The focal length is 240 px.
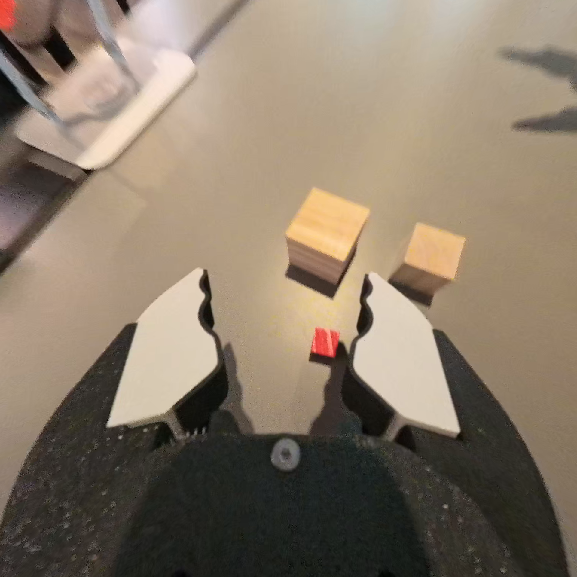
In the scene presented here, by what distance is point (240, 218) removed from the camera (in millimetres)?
262

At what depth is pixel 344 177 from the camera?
0.27m

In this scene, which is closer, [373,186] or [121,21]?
[373,186]

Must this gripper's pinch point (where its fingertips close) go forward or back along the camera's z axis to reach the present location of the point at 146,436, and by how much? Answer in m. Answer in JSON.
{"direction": "back", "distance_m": 0.088}

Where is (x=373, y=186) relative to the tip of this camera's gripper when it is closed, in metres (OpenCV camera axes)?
(0.094, -0.101, 0.121)

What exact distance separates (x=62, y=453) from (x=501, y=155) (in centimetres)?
39.9

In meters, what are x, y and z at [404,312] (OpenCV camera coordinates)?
(0.046, 0.009, 0.095)

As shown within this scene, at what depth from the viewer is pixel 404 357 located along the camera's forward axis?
3.01 inches

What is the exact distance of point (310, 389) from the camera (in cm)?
19.9

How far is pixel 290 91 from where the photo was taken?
12.77 inches

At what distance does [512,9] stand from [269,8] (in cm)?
36.2

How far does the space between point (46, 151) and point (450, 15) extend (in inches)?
23.43

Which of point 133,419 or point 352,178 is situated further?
point 352,178

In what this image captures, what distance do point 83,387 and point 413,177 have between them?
314 mm

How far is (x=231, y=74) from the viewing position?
34.4 centimetres

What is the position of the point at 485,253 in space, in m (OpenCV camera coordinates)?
(0.187, -0.033, 0.230)

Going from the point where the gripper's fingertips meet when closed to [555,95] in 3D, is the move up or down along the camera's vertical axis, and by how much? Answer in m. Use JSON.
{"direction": "up", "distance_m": 0.222}

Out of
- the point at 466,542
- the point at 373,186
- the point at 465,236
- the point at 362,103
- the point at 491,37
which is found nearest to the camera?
the point at 466,542

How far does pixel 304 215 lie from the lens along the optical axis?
7.78 inches

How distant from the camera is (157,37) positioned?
386 mm

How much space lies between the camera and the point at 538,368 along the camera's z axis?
0.19m

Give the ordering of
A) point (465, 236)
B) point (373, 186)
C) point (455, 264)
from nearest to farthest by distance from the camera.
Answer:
point (455, 264) < point (465, 236) < point (373, 186)

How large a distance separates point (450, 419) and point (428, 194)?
0.850ft

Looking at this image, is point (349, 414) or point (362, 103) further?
point (362, 103)

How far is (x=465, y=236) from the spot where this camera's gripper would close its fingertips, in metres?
0.20

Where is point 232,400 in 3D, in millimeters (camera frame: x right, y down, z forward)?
(-47, 93, 200)

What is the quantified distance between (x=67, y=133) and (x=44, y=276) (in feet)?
0.68
